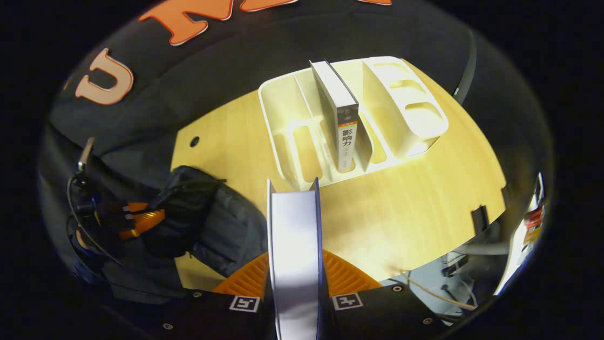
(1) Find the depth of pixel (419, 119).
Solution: 264mm
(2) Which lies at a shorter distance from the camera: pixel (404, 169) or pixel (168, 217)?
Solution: pixel (168, 217)
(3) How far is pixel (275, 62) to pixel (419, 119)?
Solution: 478mm
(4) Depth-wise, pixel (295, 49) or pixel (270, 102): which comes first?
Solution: pixel (270, 102)
